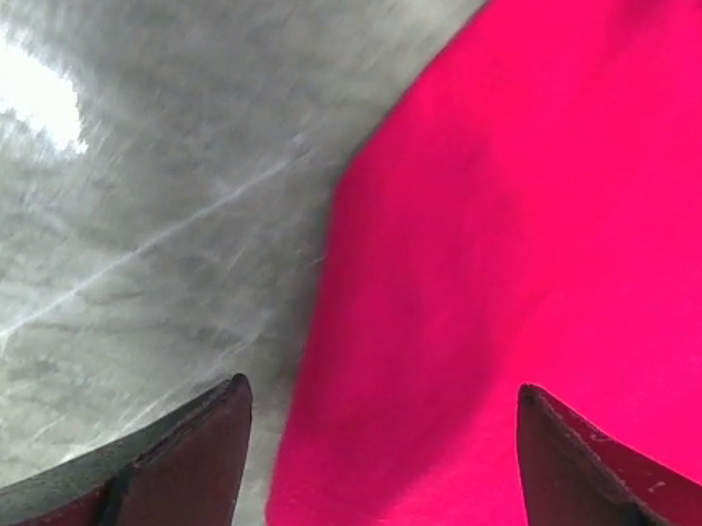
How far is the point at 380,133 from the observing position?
144mm

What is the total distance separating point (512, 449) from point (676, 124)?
0.105 m

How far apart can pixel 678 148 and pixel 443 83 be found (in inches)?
2.55

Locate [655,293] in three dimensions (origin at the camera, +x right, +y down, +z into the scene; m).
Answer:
(0.087, 0.009, 0.177)

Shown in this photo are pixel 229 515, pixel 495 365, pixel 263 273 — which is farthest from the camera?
pixel 495 365

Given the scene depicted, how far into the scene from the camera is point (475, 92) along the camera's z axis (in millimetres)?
143

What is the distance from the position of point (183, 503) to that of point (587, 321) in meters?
0.120

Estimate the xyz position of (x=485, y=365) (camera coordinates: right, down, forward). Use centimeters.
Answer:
(3.8, 2.9, 17.7)

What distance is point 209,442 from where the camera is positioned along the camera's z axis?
12.1cm

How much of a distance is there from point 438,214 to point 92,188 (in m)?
0.076

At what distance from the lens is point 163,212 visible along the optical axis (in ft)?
0.474

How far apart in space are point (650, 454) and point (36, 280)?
0.631 feet

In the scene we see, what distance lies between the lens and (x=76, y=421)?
0.164 meters

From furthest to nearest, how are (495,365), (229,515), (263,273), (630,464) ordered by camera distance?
(495,365)
(263,273)
(229,515)
(630,464)

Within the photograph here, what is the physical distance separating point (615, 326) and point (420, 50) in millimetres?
97

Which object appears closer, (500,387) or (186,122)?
(186,122)

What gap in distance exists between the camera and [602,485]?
82mm

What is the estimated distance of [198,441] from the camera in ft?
0.378

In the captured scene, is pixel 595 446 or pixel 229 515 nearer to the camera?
pixel 595 446

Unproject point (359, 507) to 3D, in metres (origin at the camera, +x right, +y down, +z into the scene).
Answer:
(0.003, 0.075, 0.193)

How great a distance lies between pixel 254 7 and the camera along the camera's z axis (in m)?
0.129

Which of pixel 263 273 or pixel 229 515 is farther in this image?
pixel 263 273

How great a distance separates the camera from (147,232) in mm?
146
